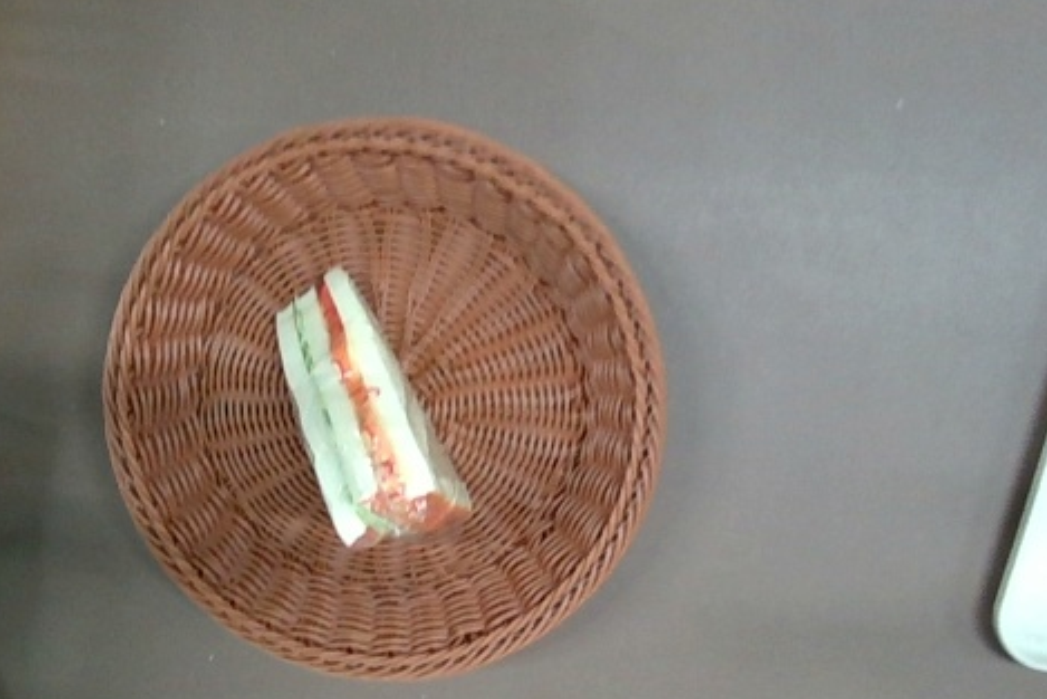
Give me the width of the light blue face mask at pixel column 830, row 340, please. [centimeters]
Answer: I don't see a light blue face mask.
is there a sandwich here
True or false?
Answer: true
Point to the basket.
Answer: column 565, row 304
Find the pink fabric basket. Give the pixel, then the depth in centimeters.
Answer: I can't spot any pink fabric basket.
